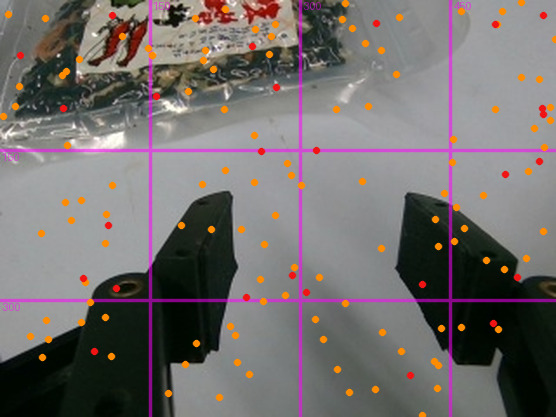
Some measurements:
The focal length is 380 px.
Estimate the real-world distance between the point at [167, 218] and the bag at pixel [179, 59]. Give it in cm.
8.7 centimetres.
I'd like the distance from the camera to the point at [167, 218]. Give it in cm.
16.4 centimetres.
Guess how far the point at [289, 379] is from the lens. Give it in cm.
12.5 centimetres.
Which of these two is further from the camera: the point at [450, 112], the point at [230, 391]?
The point at [450, 112].
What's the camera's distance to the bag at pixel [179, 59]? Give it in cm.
19.6 centimetres.
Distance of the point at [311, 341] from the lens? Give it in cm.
13.1 centimetres.
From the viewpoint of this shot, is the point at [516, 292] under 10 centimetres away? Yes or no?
Yes.
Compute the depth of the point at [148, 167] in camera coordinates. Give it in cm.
18.1 centimetres.
